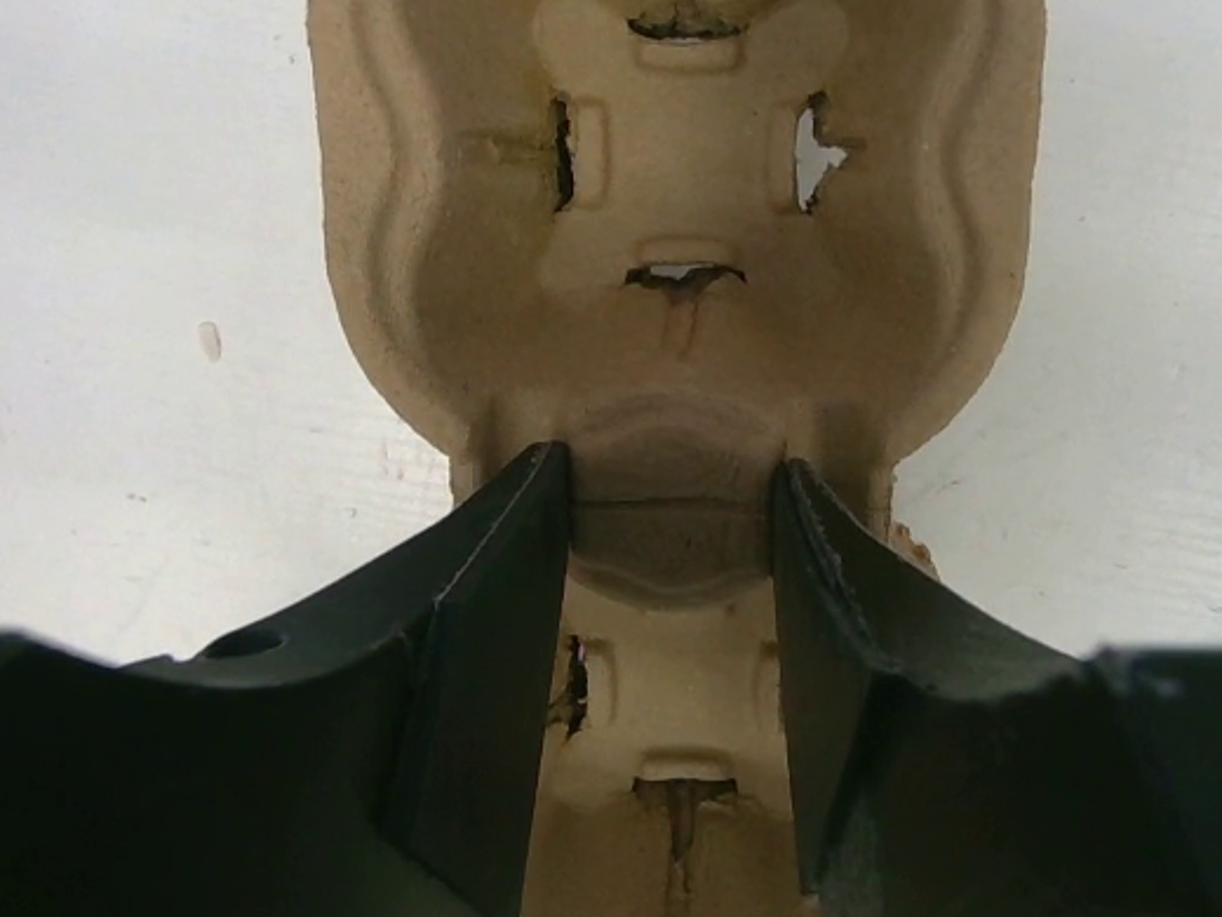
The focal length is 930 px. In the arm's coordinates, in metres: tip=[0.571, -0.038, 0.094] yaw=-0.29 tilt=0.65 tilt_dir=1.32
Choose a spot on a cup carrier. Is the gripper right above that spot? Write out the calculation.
Cup carrier: at (682, 76)
Going straight down, the gripper lands at: (670, 470)
Error right in the picture ≈ 0.000 m
Error up in the picture ≈ 0.065 m
Picture right, in the arm's axes = (cos(yaw), sin(yaw)) = (cos(-0.29), sin(-0.29)) = (0.958, -0.286)
Picture up, in the arm's axes = (-sin(yaw), cos(yaw)) = (0.286, 0.958)
Move = error right × picture right + error up × picture up = 0.000 × (0.958, -0.286) + 0.065 × (0.286, 0.958) = (0.019, 0.062) m
Target = tip + move = (0.571, -0.038) + (0.019, 0.062) = (0.590, 0.024) m
Distance to move = √(0.019² + 0.062²) = 0.065 m
Lined up (within 0.02 m)? 0.065 ≥ 0.02, so no
